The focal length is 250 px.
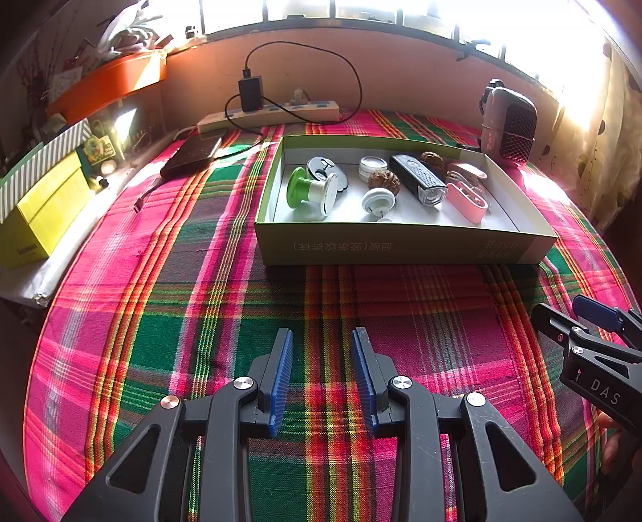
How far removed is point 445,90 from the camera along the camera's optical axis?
1.297 feet

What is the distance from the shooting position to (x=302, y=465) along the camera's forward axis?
0.284ft

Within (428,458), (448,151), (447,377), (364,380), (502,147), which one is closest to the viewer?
(428,458)

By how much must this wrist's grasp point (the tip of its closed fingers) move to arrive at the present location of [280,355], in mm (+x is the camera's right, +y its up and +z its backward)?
(-16, 2, 37)

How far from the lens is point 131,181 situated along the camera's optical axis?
265mm

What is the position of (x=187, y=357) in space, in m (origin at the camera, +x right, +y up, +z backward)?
(-0.075, -0.048, -0.119)

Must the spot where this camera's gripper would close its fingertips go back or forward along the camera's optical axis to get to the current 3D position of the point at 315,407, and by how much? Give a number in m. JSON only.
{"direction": "back", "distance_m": 0.025}

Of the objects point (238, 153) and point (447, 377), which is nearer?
point (447, 377)

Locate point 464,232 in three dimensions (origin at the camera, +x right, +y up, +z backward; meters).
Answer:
(0.090, 0.025, -0.135)

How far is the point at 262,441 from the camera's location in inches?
3.68

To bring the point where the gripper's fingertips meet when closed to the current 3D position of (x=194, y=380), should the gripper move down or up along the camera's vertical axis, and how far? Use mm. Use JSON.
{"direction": "down", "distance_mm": 23}

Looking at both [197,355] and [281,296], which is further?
[281,296]

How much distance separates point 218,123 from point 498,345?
0.478 meters

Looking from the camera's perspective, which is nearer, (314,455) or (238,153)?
(314,455)

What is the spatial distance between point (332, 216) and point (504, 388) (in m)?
0.172

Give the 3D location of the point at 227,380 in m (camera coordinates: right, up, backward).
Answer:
(-0.048, -0.056, -0.112)

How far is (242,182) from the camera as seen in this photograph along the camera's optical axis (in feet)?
0.754

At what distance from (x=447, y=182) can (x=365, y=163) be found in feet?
0.302

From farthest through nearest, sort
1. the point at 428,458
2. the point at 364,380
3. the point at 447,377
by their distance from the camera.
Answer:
1. the point at 447,377
2. the point at 364,380
3. the point at 428,458

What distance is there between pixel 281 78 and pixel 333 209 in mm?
419

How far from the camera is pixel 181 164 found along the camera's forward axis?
0.820 feet

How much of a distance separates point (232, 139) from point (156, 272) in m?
0.273

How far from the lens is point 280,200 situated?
0.663 ft

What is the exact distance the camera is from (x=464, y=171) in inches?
8.54

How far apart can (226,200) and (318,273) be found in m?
0.125

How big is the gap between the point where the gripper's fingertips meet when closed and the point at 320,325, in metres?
0.007

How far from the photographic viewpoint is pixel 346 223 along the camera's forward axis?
0.131 metres
